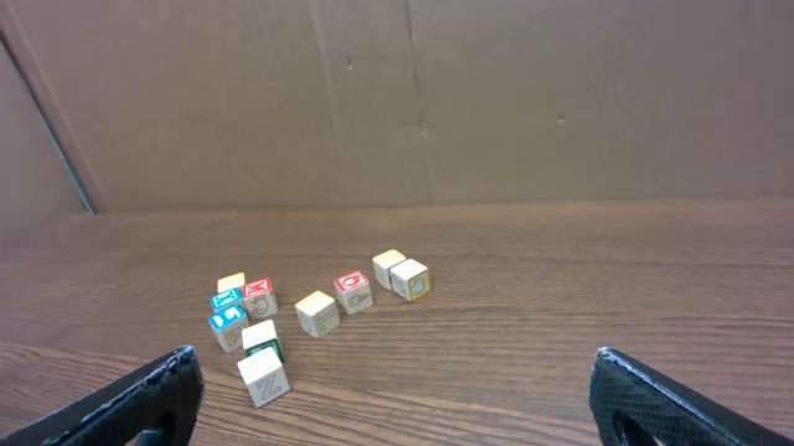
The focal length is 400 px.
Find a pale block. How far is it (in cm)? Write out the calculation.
Pixel: (263, 373)
Edges: (255, 355), (274, 398)
Apparent size = √((274 - 255)² + (398 - 355)²) = 47 px
Physical size ≈ 3.9 cm
Depth = focal length × physical size / apparent size = 400 × 3.9 / 47 = 33.2 cm
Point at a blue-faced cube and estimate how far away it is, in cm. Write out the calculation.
Pixel: (230, 320)
Edges: (223, 310), (240, 346)
Apparent size = √((240 - 223)² + (346 - 310)²) = 40 px
Physical size ≈ 4.0 cm
Depth = focal length × physical size / apparent size = 400 × 4.0 / 40 = 40.0 cm
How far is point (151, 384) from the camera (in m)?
0.076
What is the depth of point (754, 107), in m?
0.467
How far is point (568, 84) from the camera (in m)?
0.519
